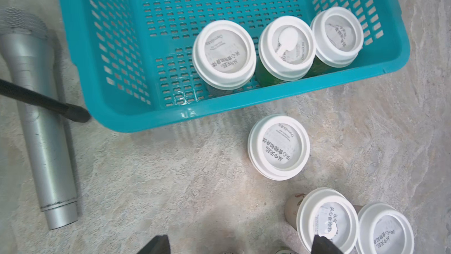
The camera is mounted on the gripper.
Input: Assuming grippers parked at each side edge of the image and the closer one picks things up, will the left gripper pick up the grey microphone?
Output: yes
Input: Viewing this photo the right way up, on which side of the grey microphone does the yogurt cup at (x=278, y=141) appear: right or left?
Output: right
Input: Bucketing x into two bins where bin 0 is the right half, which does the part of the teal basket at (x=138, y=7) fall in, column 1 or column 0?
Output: column 1
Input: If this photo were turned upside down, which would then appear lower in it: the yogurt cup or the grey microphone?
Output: the grey microphone
